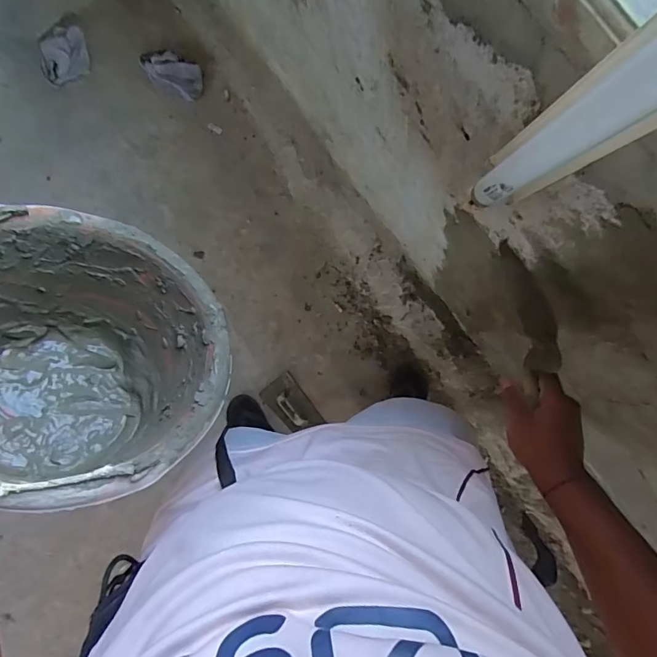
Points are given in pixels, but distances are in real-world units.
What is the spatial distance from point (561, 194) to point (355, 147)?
2.112 ft

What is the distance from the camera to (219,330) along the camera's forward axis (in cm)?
49.0

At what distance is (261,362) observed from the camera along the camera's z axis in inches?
52.95

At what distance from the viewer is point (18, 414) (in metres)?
0.52

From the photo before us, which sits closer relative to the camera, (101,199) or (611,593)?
(611,593)

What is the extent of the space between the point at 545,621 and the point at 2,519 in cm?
161.3

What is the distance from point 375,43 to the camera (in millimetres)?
536

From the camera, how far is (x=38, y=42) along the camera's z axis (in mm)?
1229

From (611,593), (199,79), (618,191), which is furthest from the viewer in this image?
(199,79)

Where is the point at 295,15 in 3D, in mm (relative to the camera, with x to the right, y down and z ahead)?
(-56, -533, 752)

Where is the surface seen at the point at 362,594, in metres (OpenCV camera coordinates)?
(0.018, 0.145, 0.242)

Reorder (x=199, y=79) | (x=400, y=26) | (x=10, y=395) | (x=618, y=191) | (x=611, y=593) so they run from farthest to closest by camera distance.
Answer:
(x=199, y=79), (x=10, y=395), (x=400, y=26), (x=611, y=593), (x=618, y=191)

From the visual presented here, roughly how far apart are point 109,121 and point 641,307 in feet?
4.70

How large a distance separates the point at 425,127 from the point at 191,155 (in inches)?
38.23

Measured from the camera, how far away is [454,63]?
1.375 feet

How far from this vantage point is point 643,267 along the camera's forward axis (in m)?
0.37

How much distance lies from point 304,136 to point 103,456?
3.319 ft

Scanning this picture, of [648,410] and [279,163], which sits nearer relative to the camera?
[648,410]

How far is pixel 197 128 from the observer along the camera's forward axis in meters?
1.31

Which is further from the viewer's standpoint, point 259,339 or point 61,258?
point 259,339

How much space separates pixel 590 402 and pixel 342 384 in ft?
2.44

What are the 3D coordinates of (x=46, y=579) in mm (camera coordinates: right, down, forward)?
(-927, 825, 1453)

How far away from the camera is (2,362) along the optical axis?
0.53 meters
